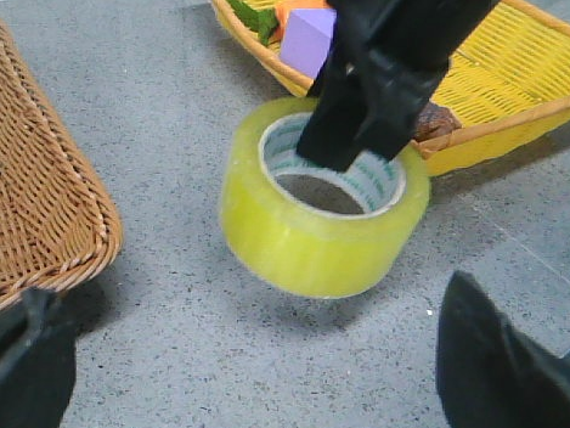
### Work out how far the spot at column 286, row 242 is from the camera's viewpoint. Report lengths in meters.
0.290m

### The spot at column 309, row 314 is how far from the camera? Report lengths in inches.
14.8in

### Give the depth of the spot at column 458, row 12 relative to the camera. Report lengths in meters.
0.268m

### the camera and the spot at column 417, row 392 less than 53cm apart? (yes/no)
Yes

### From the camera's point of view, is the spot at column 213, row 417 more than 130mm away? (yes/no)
Yes

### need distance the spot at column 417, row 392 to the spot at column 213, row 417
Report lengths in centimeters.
11.6cm

